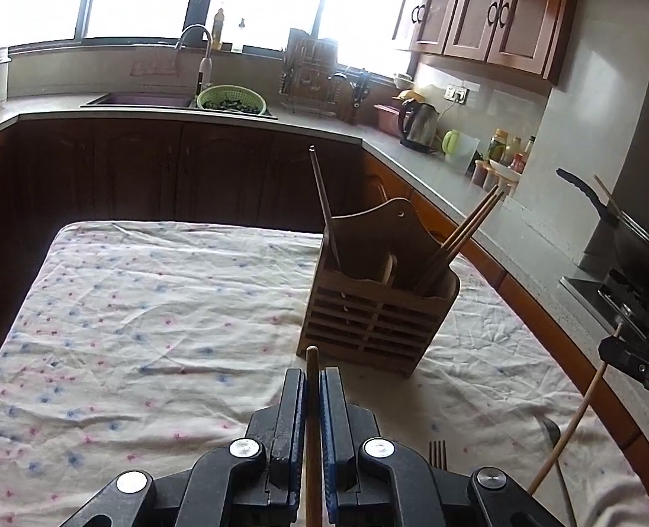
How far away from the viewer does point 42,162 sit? I'd say 109.8 centimeters.
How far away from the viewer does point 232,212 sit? I'd say 150.0 centimeters.
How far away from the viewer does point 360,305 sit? I'd say 37.3 centimeters.
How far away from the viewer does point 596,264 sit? I'd say 83.5 centimeters.
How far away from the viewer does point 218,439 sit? I'd say 28.8 centimeters.
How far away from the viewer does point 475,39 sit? I'd say 116.2 centimeters.
